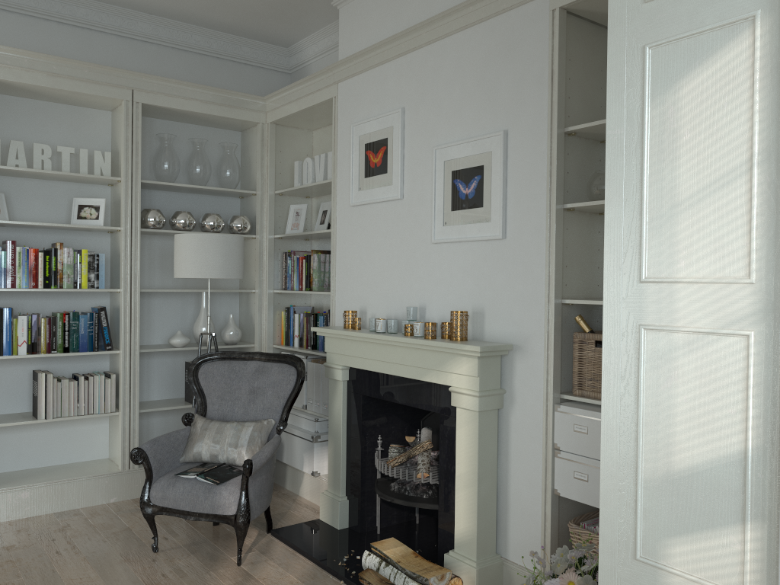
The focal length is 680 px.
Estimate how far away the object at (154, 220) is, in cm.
465.3
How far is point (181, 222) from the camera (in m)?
4.712
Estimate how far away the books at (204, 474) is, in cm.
362.1
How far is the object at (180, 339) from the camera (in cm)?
475.2
